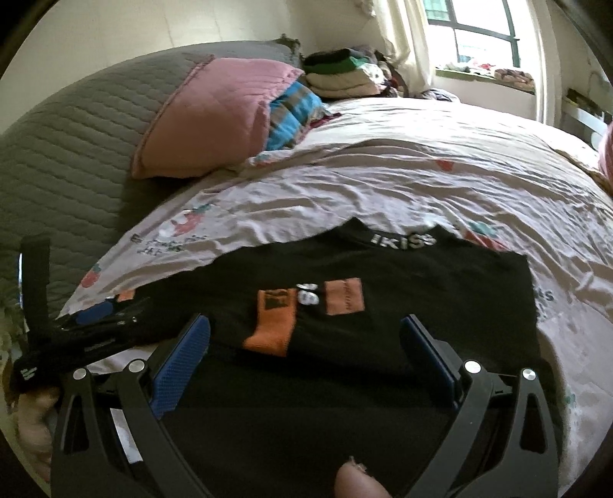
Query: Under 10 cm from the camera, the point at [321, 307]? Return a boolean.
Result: False
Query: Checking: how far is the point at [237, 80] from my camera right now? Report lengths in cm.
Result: 59.8 cm
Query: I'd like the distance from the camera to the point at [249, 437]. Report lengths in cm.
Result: 15.6 cm
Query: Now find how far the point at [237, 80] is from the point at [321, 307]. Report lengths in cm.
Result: 74.8 cm
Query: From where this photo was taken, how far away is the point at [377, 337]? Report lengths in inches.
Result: 8.3 in
